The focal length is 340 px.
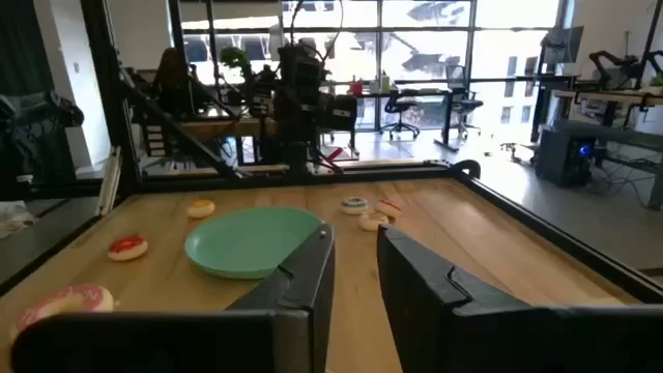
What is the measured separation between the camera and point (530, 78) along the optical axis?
377.5cm

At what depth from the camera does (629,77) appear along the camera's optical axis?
2.870 metres

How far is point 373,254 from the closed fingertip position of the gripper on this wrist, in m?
0.373

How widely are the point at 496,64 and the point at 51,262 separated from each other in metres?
4.455

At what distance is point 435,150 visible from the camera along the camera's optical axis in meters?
3.735

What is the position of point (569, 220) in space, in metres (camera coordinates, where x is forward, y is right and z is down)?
(2.440, 1.752, 0.245)

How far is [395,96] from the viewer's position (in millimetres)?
3808

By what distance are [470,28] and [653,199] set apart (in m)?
2.430

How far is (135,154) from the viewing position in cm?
70.0

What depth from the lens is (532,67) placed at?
12.966ft

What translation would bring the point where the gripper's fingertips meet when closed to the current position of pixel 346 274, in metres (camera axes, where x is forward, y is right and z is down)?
(0.319, 0.012, 0.092)

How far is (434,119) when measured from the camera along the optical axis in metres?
4.073

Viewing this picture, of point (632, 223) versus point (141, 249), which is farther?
point (632, 223)

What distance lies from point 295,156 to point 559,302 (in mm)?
539

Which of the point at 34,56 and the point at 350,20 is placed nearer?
the point at 34,56

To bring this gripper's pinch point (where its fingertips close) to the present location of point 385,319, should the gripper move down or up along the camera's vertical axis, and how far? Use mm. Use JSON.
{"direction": "down", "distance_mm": 119}

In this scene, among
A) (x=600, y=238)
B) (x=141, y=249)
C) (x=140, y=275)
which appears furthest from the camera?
(x=600, y=238)

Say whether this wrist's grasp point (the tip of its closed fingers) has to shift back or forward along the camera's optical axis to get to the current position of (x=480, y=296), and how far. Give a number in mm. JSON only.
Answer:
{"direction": "back", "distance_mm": 47}

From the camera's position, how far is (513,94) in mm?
3985

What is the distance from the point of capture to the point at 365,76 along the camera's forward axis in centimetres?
390.5

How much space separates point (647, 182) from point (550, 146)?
2.856 ft

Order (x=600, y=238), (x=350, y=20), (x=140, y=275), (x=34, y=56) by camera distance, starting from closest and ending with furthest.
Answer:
(x=140, y=275), (x=600, y=238), (x=34, y=56), (x=350, y=20)

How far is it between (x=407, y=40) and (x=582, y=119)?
194.8 centimetres

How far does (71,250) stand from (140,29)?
3421mm

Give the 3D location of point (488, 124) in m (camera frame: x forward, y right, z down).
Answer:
(4.057, 1.923, -0.744)

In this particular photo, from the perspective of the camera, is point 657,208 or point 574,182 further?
point 574,182

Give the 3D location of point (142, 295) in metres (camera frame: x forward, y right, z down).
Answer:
(0.391, -0.218, 0.127)
